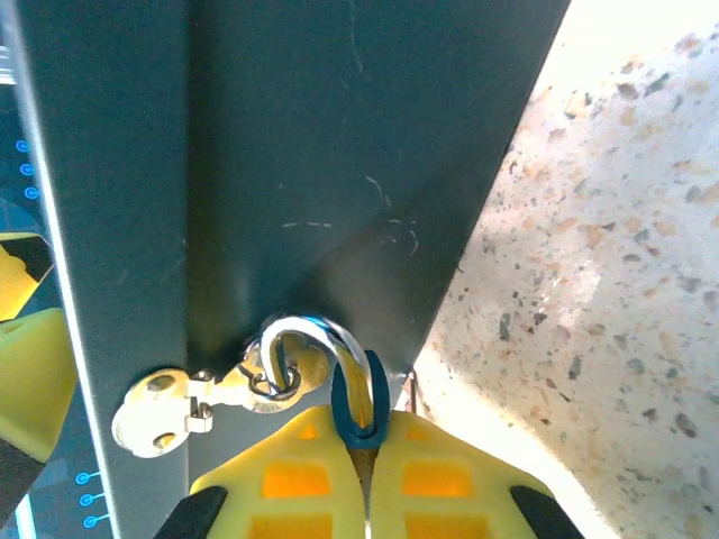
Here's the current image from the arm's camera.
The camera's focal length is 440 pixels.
**How far off is the silvery latch plate seen at (x=157, y=413) from whoever took this picture?**
84 mm

**Which sits further from the lens, the printed box seen at (x=315, y=168) or the spot at pixel (x=369, y=344)?**
the spot at pixel (x=369, y=344)

**In three-dimensional space, how far apart are the printed box seen at (x=315, y=168) and the silvery shackle seen at (x=309, y=329)?**
30 mm

**Compute the depth of the spot at pixel (x=223, y=189) in camera coordinates.**
67 mm

**How far apart are the spot at pixel (x=369, y=344) and the padlock seen at (x=342, y=399) in real space, point to point?**
21 mm

**Straight-line distance, the silvery latch plate seen at (x=157, y=413) to the spot at pixel (x=428, y=104)?**
76 mm

